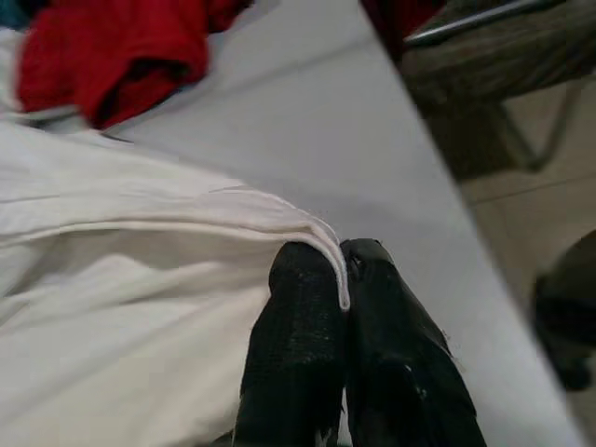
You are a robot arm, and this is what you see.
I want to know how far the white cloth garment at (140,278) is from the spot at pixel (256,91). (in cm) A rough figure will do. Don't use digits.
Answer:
Fifteen centimetres
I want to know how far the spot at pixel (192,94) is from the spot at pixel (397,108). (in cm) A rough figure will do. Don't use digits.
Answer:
Fourteen centimetres
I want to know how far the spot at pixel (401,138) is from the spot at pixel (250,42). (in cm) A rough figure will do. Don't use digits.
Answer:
Sixteen centimetres
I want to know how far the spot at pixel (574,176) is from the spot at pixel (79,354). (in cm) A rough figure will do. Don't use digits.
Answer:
One hundred six centimetres
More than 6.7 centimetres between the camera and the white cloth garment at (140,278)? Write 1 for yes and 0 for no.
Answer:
1
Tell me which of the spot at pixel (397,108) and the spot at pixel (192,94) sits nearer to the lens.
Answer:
The spot at pixel (397,108)
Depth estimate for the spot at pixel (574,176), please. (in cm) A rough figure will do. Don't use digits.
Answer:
Eighty-eight centimetres
